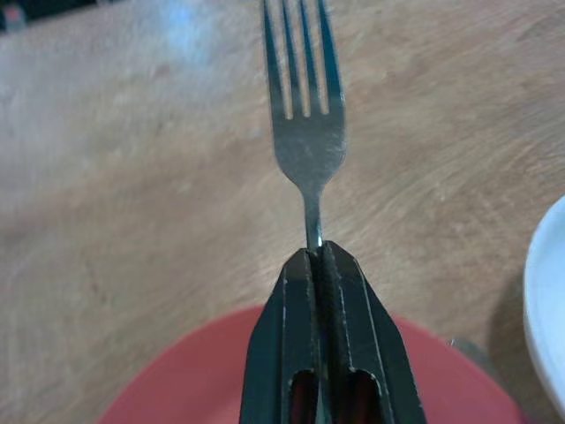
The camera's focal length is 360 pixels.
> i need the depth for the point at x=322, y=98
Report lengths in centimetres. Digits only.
11.6
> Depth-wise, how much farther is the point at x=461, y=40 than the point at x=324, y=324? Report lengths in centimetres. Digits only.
20.8
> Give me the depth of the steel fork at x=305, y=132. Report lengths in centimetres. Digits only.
11.3
